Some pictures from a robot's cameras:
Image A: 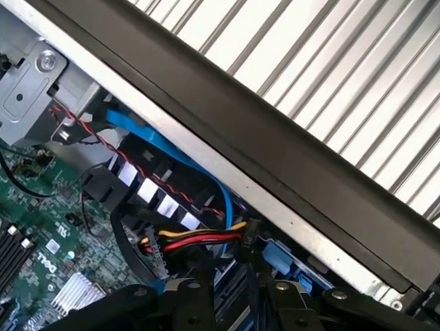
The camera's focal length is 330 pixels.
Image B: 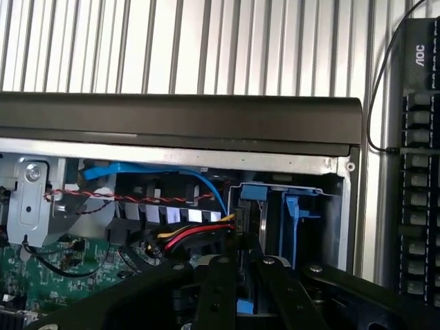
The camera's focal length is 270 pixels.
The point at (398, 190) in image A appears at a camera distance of 13.1 in.
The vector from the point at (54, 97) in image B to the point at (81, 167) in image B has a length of 2.2 in.
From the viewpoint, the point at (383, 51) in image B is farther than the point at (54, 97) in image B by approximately 5.0 in.
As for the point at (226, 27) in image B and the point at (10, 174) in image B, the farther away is the point at (226, 27) in image B.
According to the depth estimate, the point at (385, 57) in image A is 13.6 in from the camera.
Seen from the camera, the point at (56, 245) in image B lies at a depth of 14.2 in.
